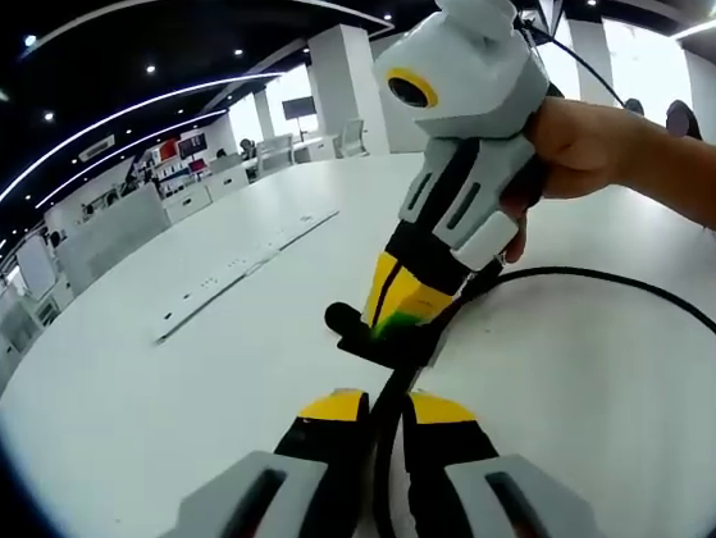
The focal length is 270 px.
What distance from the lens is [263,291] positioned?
245 millimetres

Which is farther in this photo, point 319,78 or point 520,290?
point 319,78

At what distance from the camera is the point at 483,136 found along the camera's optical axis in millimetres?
115

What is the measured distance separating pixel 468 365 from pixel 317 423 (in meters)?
0.093

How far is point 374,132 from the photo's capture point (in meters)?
4.110

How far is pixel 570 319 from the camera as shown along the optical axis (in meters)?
0.133

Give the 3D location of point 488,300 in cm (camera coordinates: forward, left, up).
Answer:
(17.1, -9.0, -2.2)

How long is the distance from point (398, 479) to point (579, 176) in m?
0.188

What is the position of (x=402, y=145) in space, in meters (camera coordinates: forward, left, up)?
(4.755, -0.836, 2.382)

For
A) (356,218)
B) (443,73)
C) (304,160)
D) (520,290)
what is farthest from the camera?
(304,160)

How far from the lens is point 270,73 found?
4.599 meters

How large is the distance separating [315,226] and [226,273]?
13.5cm

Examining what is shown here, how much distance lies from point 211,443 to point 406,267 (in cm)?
15.6

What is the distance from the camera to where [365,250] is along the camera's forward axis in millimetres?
270

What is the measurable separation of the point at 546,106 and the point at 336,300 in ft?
0.635

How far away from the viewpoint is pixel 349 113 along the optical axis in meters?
3.788

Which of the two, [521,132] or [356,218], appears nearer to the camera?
[521,132]

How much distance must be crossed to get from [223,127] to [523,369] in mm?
7688

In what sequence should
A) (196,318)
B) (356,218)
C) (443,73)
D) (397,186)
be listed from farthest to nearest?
(397,186) → (356,218) → (196,318) → (443,73)

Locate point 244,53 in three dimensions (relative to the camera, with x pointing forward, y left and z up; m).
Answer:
(3.300, 2.129, 3.770)

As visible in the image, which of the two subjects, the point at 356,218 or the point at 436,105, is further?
the point at 356,218

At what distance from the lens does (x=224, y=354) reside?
0.181m

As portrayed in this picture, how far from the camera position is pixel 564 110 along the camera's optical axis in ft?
0.289
